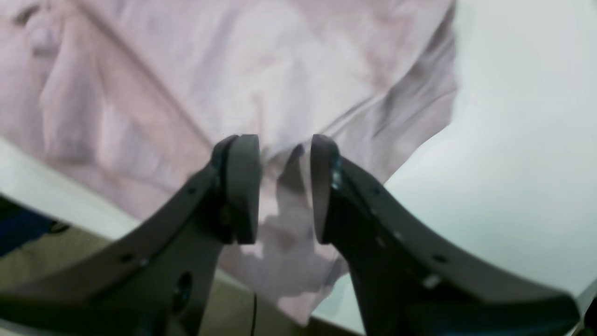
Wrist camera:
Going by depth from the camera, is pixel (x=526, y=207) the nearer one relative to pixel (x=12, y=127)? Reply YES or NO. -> NO
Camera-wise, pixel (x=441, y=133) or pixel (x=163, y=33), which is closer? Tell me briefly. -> Going with pixel (x=163, y=33).
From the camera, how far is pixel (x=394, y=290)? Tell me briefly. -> About 6.3 cm from the camera.
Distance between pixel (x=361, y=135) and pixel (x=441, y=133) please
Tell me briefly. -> Roughly 7.4 cm in a straight line.
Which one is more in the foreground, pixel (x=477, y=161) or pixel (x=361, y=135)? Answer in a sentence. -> That's pixel (x=361, y=135).
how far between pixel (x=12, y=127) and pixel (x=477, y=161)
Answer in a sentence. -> They're about 30.8 cm apart.
